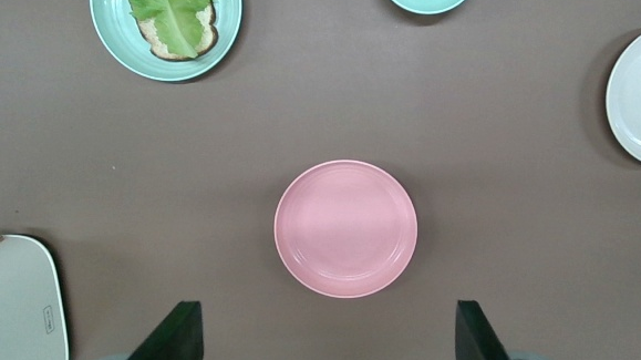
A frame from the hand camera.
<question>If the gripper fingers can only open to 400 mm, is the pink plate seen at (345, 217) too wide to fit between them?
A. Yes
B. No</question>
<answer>B</answer>
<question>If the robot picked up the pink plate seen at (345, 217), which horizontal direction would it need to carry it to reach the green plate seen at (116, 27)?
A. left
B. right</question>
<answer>A</answer>
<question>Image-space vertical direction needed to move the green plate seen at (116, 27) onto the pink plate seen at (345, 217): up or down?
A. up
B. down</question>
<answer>B</answer>
